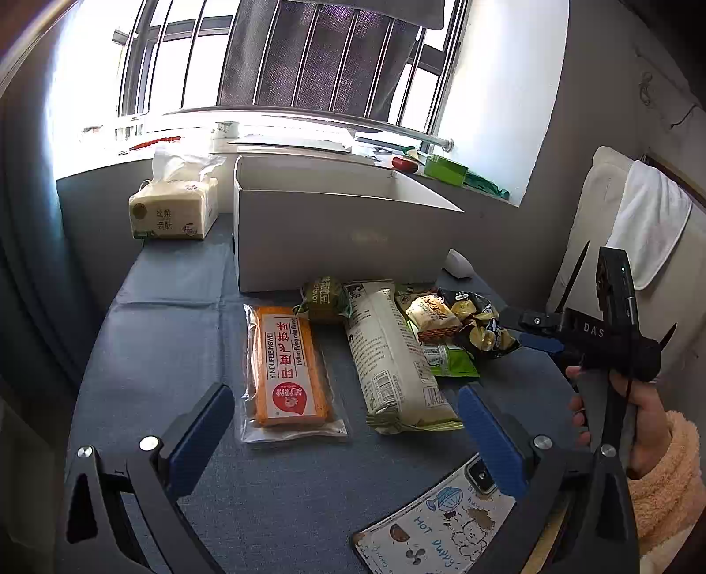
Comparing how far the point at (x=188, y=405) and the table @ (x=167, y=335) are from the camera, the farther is the table @ (x=167, y=335).
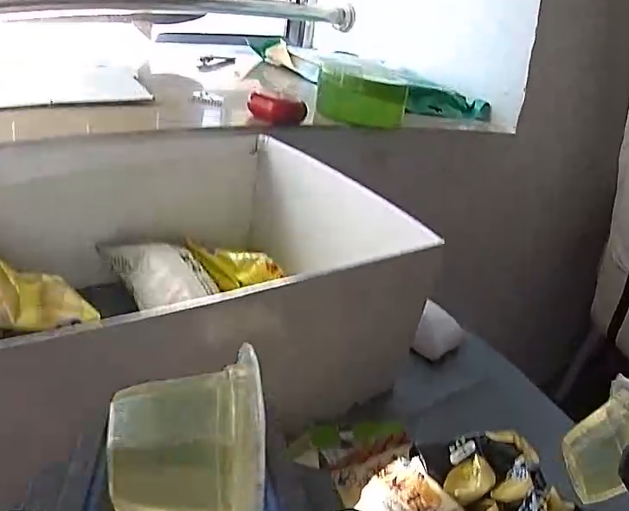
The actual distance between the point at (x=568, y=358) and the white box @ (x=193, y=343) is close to 131 cm.
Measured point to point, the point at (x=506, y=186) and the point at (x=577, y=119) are 20 cm apart.
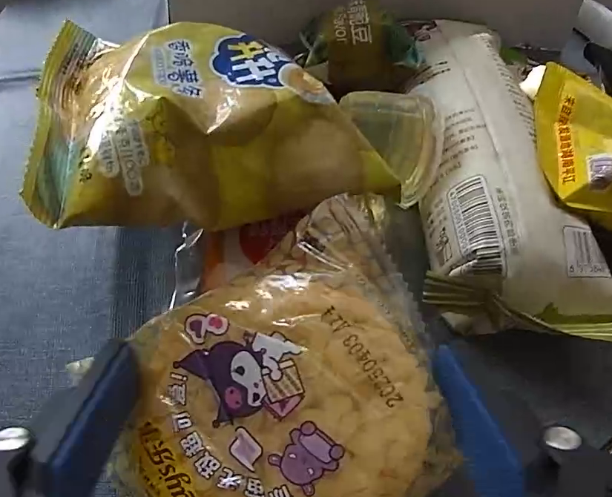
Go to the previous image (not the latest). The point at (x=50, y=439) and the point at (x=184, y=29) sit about 86 cm from each other.
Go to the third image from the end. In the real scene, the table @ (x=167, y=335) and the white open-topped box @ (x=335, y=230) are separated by 20 cm, point to point.
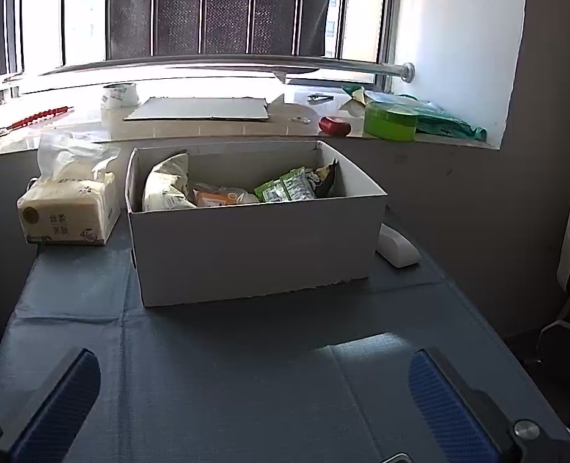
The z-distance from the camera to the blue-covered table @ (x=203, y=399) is 30 cm.
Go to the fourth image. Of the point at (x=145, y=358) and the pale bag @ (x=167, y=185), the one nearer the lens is the point at (x=145, y=358).
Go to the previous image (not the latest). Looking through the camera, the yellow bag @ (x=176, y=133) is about 12 cm away.
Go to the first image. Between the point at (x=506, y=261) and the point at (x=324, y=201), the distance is 73 cm.
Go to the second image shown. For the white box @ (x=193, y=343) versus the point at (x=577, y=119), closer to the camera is the white box @ (x=193, y=343).
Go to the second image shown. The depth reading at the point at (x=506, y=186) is 75 cm.
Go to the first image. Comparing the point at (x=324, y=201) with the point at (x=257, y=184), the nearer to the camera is the point at (x=324, y=201).
